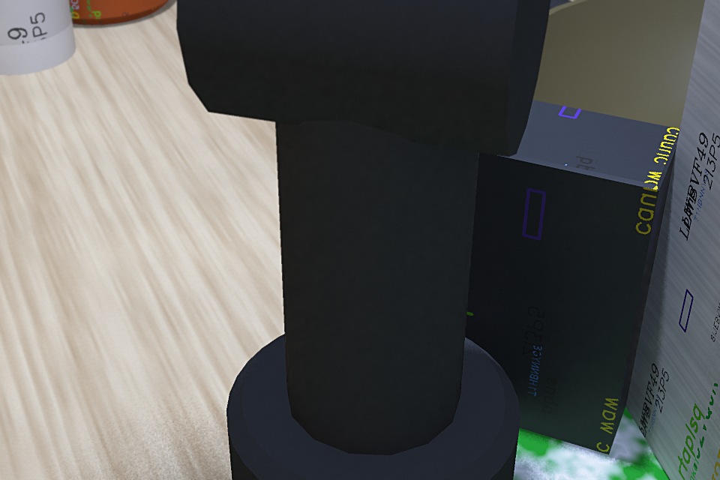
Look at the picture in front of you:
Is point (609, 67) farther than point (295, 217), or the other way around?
point (609, 67)

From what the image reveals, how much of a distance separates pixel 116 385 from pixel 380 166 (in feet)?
0.50

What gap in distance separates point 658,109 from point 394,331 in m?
0.27

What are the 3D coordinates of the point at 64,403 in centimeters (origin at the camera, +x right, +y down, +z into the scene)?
(-8.7, 4.8, 31.8)

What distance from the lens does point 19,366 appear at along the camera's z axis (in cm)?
33.1

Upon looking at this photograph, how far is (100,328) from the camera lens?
0.35 meters

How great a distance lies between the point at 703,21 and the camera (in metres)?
0.25

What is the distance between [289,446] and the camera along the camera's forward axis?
0.829 feet

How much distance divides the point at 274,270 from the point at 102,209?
76mm

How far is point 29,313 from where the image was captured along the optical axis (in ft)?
1.16

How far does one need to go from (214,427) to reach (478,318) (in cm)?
8.2

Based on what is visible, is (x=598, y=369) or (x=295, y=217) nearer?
(x=295, y=217)

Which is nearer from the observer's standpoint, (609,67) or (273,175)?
(273,175)

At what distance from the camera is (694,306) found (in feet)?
0.87

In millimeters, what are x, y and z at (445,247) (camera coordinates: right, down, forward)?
(18, 2, 224)

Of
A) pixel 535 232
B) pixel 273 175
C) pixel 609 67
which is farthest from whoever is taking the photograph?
pixel 609 67

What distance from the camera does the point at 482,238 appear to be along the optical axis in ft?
0.91

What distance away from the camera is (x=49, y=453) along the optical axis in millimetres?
302

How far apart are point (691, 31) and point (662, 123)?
4.5 centimetres

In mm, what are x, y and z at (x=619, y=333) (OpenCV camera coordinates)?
(66, 24, 275)

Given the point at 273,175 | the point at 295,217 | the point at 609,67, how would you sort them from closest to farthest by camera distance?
the point at 295,217 < the point at 273,175 < the point at 609,67

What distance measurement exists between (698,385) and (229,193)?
0.20 m

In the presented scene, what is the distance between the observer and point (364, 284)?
0.22 m
